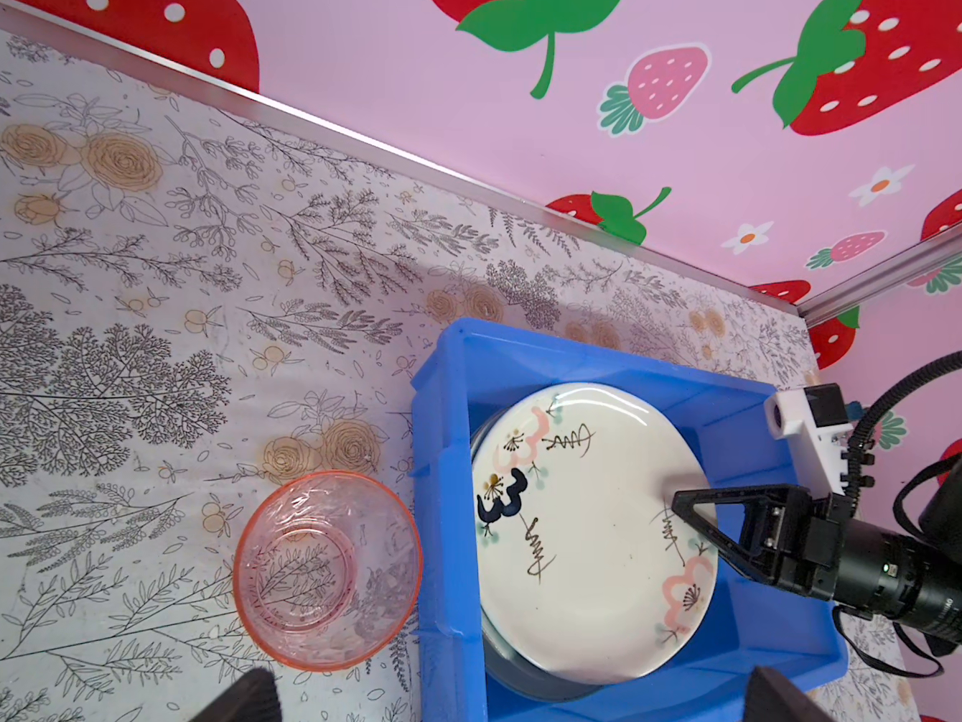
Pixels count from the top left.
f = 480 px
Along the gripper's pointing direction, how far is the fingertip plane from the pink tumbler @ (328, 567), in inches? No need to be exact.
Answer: 7 in.
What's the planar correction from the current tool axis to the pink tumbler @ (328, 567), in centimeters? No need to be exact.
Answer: 12 cm to the left, 13 cm down.
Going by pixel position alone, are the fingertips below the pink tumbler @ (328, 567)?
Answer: Yes.
